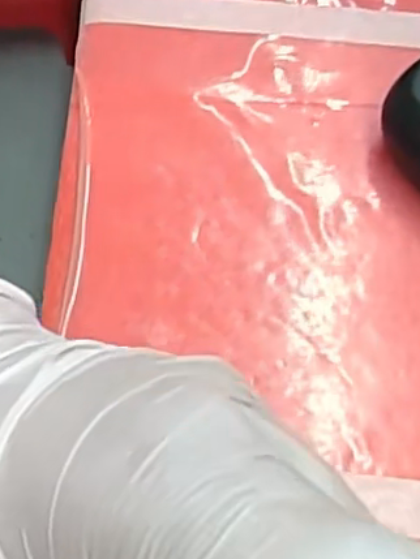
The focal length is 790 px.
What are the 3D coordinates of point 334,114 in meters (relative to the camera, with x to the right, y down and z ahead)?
(0.051, -0.068, 0.332)

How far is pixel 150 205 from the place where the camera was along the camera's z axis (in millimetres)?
314

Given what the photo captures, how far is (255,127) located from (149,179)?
0.163 feet

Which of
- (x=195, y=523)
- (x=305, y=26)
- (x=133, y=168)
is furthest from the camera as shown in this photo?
(x=305, y=26)

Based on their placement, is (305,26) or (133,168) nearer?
(133,168)

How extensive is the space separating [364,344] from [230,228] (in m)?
0.068

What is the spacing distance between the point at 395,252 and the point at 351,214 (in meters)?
0.023

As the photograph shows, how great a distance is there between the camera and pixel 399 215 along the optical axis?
31.1 cm

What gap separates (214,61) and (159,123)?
0.126 feet

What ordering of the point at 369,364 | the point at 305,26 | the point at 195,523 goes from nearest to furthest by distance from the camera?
1. the point at 195,523
2. the point at 369,364
3. the point at 305,26

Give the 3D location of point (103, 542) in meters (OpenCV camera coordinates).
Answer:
(-0.019, 0.048, 0.141)

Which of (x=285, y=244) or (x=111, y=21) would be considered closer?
(x=285, y=244)

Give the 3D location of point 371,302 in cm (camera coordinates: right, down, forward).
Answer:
(6.0, 0.9, 29.5)

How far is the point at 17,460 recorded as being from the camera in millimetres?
156

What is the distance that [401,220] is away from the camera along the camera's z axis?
31.0 centimetres

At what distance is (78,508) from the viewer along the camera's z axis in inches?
5.65

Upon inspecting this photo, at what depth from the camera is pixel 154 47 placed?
350 mm

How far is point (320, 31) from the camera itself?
353 mm

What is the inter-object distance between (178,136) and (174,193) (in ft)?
0.089

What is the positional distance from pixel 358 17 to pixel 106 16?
0.111 metres

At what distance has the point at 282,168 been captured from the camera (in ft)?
1.055

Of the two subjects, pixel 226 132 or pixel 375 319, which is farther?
pixel 226 132

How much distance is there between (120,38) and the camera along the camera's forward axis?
35.2 cm
